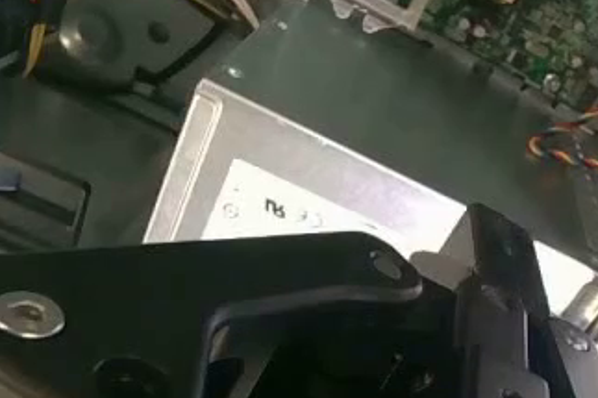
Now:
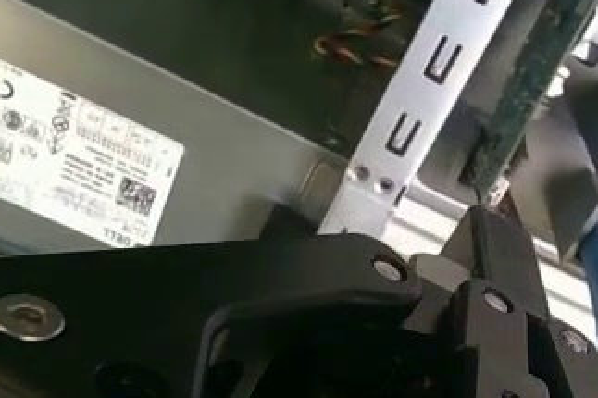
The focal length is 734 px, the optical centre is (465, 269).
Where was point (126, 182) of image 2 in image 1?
hidden
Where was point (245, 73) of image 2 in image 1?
[509, 194]
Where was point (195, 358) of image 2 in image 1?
on the gripper
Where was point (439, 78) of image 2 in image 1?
out of view
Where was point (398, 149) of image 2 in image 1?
out of view
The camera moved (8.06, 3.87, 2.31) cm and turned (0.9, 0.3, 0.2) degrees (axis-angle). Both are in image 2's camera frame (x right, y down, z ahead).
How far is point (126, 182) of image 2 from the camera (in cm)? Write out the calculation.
In image 1: hidden, so can't triangulate
Depth by eye ~ 21.4 cm
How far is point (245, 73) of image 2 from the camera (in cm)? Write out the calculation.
In image 1: (509, 194)
Lens distortion: small
With the camera's turn undone = (509, 194) rotated by (-0.9, -0.3, -0.2) degrees = (505, 206)
Shift in x = 505 - 245 = 260 px
Pixels from centre = 505 - 465 = 40 px
Depth = (focal length * move right - pixels from centre * move ahead) / shift = (734 * 8.06 - 40 * 2.31) / 260 = (5916.04 - 92.4) / 260 = 5823.64 / 260 = 22.4 cm
